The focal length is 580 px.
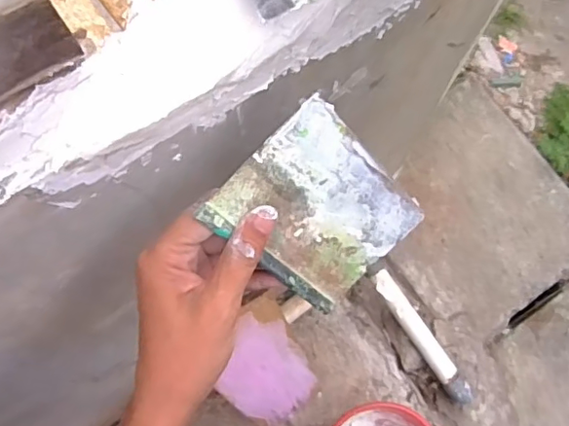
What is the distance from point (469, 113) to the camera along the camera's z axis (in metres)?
1.439

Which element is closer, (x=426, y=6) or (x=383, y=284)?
(x=426, y=6)

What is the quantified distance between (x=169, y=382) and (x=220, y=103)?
0.463 feet

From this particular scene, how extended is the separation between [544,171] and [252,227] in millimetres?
1276

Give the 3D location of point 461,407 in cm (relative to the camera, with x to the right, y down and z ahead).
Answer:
(39.7, 43.4, 127.4)

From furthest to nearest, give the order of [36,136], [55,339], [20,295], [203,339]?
[55,339]
[20,295]
[203,339]
[36,136]

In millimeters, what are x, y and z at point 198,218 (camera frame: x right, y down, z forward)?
(-43, 3, 295)

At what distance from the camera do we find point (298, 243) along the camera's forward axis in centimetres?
33.0

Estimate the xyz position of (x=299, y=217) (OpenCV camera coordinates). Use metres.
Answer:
(0.009, 0.002, 0.321)

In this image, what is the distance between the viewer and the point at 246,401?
1.020m

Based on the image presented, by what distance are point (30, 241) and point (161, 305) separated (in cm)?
6.9

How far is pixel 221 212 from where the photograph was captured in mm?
301

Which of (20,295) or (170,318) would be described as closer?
(170,318)

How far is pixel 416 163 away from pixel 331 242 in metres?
1.064

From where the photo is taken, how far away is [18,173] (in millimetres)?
235

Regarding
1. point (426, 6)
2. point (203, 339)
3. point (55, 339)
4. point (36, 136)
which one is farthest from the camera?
point (55, 339)

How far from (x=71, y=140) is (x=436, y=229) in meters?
1.272

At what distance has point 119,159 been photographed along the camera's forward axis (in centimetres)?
26.3

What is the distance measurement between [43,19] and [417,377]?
1.211m

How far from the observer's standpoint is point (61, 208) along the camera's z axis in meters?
0.275

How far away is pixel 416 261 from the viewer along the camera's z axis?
1409 millimetres

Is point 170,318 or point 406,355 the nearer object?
point 170,318

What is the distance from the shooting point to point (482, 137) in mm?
1401
